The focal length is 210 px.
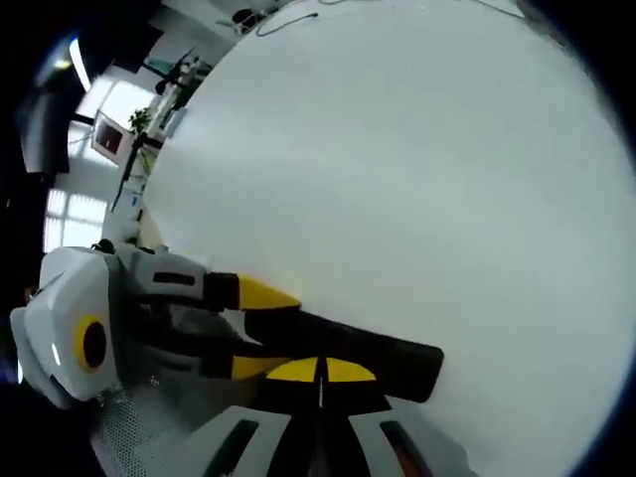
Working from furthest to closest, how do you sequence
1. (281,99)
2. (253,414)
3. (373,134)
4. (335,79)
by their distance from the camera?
(281,99)
(335,79)
(373,134)
(253,414)

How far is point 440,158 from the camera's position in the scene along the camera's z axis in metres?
0.12

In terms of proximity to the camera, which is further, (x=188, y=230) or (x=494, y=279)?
(x=188, y=230)

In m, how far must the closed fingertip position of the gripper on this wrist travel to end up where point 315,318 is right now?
0.02

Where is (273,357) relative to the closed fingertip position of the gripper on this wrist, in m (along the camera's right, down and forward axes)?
(-0.044, 0.017, 0.009)

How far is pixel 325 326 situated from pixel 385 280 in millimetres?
50

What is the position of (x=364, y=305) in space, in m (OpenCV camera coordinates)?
(0.030, 0.032, 0.136)

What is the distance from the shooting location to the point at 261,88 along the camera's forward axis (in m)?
0.24

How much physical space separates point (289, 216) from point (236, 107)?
0.26 meters

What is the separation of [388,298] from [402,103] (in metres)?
0.16

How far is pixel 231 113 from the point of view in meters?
0.27

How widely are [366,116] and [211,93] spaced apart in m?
0.48

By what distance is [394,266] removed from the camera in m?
0.13

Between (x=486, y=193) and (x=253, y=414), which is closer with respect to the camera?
(x=253, y=414)

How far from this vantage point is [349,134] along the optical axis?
0.515ft

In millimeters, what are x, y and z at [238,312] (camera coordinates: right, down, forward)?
(-78, 54, 188)

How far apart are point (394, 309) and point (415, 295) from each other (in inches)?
0.66

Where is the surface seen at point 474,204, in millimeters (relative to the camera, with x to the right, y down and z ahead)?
(101, -35, 107)

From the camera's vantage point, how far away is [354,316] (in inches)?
5.44

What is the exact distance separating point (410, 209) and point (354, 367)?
10.3 centimetres

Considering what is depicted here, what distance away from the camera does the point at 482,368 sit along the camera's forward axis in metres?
0.09

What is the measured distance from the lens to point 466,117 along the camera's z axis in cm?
10.8

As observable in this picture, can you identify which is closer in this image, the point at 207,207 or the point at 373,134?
the point at 373,134

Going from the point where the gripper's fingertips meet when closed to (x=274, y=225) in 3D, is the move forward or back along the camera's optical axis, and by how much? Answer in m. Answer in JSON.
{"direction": "forward", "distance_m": 0.053}

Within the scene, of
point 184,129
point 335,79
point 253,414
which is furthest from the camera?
point 184,129

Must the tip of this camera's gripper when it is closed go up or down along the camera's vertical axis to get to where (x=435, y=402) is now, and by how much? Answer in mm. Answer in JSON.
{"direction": "down", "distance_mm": 44}

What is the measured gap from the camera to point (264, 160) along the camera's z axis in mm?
201
